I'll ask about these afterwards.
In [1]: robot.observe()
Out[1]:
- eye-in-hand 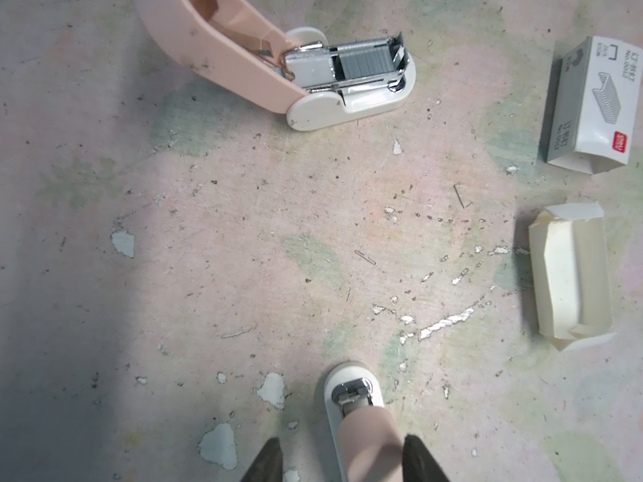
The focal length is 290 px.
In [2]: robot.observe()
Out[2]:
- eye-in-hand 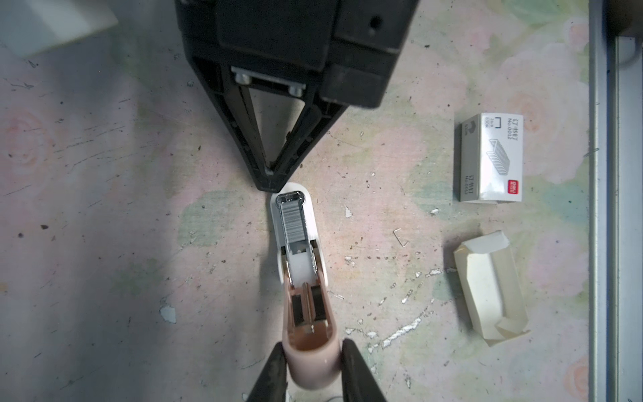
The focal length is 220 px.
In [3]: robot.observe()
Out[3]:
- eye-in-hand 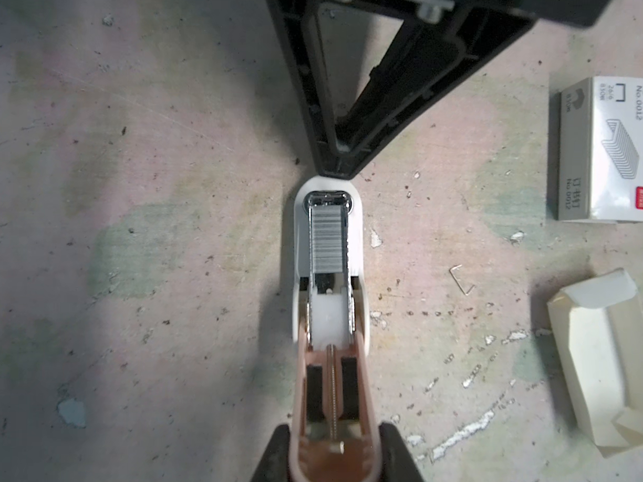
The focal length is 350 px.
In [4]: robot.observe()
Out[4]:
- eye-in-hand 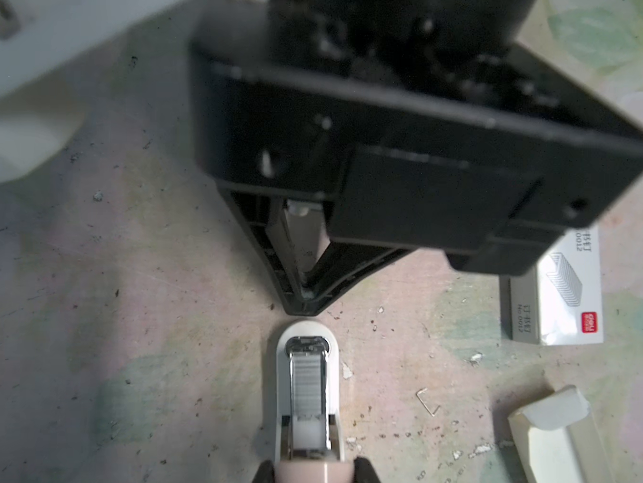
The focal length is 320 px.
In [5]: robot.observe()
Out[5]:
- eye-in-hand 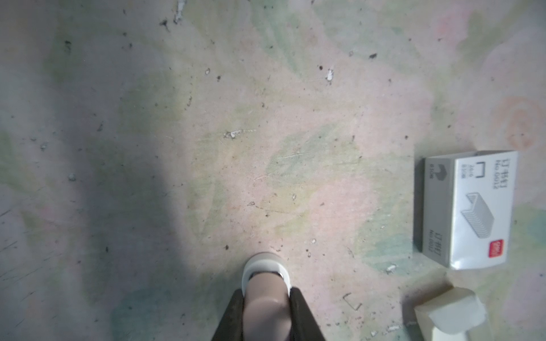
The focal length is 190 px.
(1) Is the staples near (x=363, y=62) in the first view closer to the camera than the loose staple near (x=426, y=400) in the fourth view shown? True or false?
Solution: true
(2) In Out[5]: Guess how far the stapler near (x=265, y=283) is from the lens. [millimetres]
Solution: roughly 86 millimeters
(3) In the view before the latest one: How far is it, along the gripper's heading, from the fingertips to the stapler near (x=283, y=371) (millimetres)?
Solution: roughly 49 millimeters
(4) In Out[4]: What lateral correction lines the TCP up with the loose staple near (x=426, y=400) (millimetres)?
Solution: 55 millimeters right
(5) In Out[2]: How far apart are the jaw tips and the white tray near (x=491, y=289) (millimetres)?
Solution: roughly 146 millimeters
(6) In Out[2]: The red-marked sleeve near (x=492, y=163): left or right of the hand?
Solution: right
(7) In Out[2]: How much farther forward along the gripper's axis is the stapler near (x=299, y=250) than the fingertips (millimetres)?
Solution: roughly 48 millimeters
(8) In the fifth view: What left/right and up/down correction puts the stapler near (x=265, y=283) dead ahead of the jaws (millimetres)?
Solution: 1 millimeter right and 12 millimeters up
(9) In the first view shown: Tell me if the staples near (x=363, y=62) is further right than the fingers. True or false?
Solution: true
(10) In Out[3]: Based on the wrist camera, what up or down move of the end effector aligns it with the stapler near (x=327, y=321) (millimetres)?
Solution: 5 millimeters up
